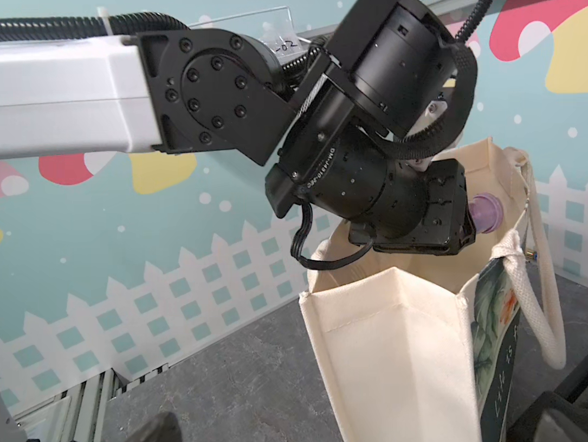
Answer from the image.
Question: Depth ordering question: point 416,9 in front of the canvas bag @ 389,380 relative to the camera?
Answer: yes

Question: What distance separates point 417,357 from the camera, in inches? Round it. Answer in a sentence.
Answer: The distance from the camera to point 417,357 is 10 in.

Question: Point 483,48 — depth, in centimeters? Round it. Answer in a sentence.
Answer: From where the picture was taken, point 483,48 is about 59 cm away.

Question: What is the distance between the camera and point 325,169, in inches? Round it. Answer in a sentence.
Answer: Point 325,169 has a depth from the camera of 9 in.

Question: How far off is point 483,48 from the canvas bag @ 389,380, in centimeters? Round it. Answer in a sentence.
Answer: The Euclidean distance from the canvas bag @ 389,380 to point 483,48 measures 57 cm.

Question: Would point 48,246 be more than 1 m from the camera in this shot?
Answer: no

